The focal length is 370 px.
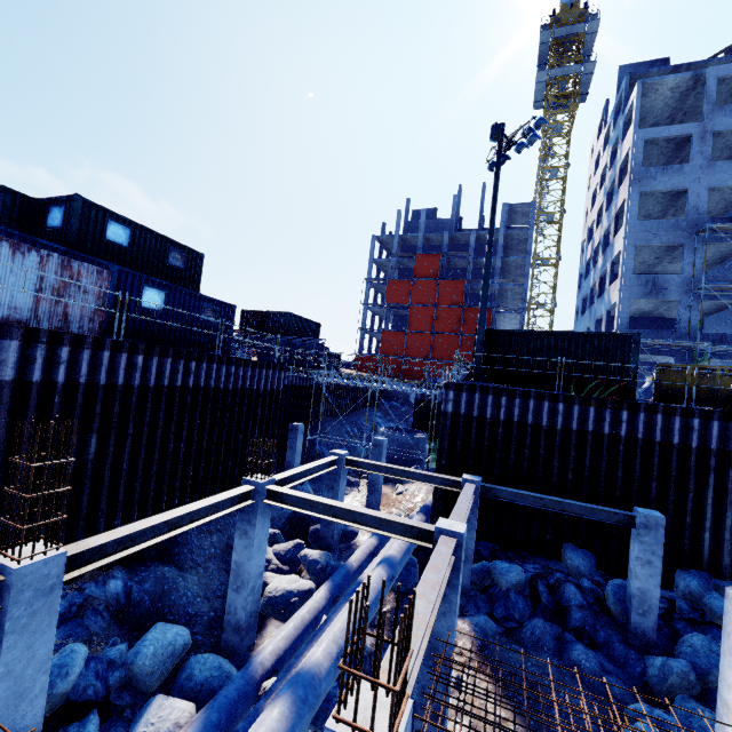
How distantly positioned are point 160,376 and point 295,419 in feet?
51.8

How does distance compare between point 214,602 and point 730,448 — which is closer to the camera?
point 214,602

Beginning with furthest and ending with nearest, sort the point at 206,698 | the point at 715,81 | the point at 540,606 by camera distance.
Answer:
the point at 715,81
the point at 540,606
the point at 206,698

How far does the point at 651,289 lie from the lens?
85.8 feet

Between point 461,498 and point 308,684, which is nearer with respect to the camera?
point 308,684

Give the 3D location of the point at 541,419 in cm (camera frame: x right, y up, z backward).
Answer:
(663, -201, -1382)

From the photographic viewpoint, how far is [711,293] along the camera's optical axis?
2472 cm

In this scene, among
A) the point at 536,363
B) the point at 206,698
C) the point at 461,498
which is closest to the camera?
the point at 206,698

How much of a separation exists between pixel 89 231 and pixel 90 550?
42.4ft

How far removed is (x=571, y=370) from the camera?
14711mm

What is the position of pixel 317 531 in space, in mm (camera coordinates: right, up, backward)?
(-2069, -7034, -15578)

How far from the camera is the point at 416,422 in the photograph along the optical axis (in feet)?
90.3

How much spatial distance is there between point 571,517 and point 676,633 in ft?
12.5

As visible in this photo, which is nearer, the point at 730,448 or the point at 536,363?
the point at 730,448

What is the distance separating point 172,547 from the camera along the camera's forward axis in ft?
40.2

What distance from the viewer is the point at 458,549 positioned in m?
7.46

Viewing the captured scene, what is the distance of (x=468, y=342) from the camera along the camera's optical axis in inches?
2040

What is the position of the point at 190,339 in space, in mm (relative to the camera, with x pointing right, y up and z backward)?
(-7488, 1146, -15609)

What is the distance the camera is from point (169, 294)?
14484 millimetres

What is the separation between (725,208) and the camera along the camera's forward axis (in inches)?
1128

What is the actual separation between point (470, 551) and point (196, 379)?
437 inches

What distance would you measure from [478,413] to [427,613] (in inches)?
415

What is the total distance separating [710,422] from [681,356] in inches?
669
